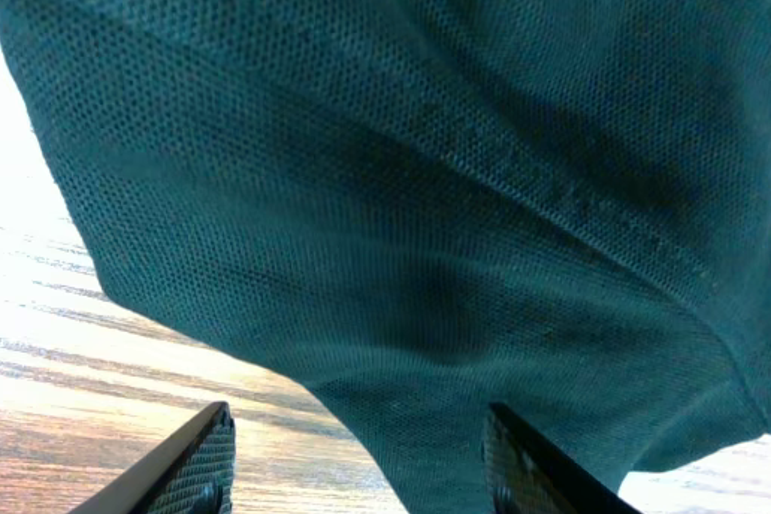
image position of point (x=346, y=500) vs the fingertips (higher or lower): lower
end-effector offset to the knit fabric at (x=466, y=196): right 1.6 cm, up 4.9 cm, back 0.3 cm
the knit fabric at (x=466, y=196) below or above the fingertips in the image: above
